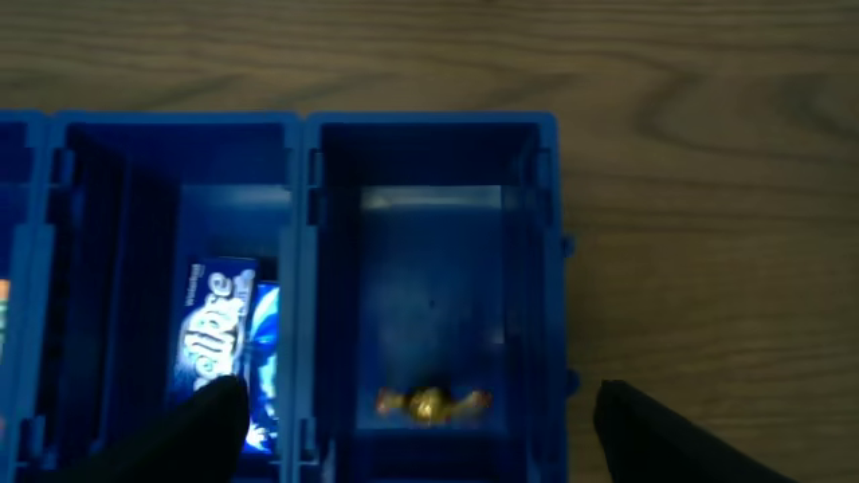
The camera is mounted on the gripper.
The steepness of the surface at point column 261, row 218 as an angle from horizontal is 0°.
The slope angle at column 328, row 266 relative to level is 86°.
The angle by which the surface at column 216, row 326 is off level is 10°.
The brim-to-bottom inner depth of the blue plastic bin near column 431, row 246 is 8.2cm.
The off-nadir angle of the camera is 8°.
